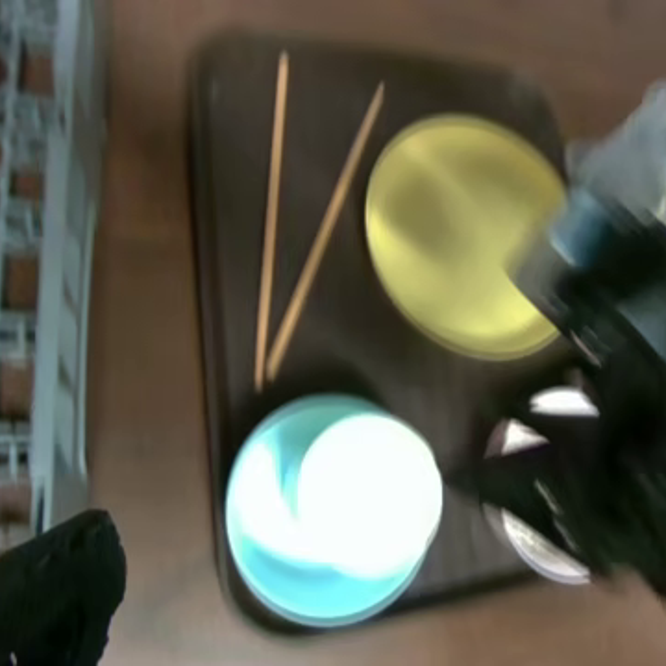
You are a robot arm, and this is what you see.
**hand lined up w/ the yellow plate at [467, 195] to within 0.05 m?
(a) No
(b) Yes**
a

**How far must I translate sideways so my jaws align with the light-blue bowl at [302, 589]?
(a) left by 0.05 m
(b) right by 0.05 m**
a

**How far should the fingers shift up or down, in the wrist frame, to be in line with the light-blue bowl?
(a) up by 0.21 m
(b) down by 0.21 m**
b

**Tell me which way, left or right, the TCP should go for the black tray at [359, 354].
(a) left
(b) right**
a

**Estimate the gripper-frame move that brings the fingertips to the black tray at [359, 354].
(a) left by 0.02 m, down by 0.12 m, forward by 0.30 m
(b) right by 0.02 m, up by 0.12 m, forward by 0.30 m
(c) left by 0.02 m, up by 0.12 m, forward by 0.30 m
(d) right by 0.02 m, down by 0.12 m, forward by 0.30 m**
a

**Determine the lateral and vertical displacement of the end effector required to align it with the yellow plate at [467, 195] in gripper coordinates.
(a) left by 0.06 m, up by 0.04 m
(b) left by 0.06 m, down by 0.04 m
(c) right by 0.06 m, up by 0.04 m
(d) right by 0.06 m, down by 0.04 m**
d

